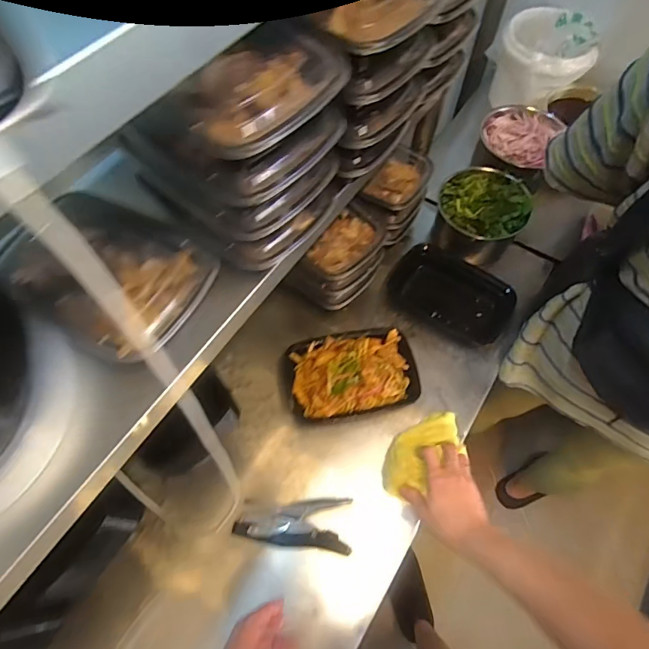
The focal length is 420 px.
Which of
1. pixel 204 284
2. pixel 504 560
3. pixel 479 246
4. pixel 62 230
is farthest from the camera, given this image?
pixel 479 246

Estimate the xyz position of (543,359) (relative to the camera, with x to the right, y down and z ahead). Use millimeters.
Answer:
(351, 56, 681)

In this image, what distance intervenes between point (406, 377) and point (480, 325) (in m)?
0.18

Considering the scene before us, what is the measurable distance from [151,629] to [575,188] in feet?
2.60

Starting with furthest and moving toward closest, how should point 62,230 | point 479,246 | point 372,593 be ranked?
point 479,246
point 372,593
point 62,230

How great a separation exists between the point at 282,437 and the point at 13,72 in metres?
0.59

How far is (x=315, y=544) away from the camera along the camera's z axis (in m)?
0.59

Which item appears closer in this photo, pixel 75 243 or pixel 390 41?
pixel 75 243

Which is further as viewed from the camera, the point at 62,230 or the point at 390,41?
the point at 390,41

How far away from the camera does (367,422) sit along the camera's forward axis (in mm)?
676

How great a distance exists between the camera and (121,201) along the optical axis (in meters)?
0.46

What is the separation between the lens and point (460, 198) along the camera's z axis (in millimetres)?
768

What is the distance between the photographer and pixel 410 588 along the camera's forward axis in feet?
4.02

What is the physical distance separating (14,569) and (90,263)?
0.32 m

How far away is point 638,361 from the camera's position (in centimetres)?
50.9

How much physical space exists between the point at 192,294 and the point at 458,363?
497 mm

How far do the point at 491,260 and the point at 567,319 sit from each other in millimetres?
214

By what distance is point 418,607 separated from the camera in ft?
3.96

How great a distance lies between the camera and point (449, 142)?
1169 mm

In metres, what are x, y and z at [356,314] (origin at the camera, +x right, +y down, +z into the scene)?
(0.057, -0.018, 0.761)

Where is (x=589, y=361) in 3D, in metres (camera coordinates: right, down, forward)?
(0.354, 0.049, 0.566)

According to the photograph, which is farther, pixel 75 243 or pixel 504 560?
pixel 504 560

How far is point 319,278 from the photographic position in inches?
26.57
